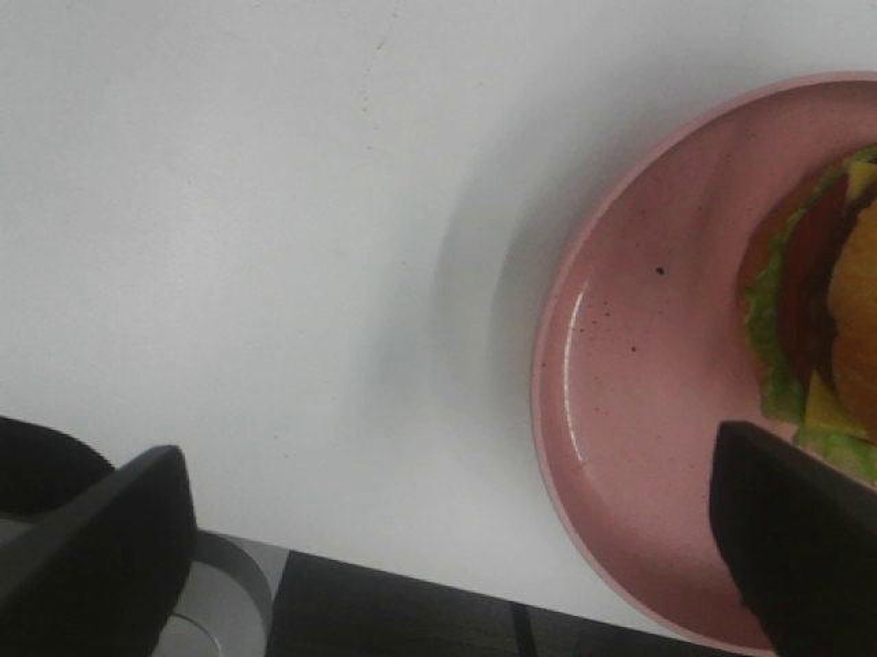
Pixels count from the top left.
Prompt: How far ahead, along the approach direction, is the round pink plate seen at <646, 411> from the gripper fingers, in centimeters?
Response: The gripper's remaining advance to be level with the round pink plate seen at <646, 411> is 12.1 centimeters.

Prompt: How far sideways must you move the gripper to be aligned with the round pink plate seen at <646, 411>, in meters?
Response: To line the gripper up with the round pink plate seen at <646, 411>, it needs to move 0.079 meters to the right.

